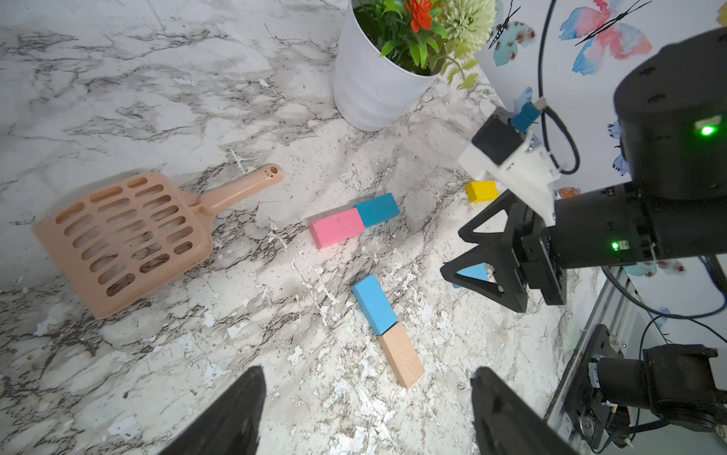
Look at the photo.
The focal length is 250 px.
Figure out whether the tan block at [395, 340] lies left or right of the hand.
That's right.
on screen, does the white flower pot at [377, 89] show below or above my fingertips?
In the photo, the white flower pot at [377, 89] is above the fingertips.
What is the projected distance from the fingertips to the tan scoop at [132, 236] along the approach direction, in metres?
0.12 m in the pointing direction.
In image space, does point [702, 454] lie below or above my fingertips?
Point [702, 454] appears below the fingertips in the image.
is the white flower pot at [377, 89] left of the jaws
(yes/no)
No
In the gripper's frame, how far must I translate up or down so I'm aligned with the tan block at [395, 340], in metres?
Move 0.14 m down.
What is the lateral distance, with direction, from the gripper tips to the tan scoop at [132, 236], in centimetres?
19 cm left or so.
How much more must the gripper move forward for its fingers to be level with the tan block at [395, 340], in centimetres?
About 14 cm, forward only.
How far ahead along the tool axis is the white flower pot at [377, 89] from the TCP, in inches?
Approximately 11 in.
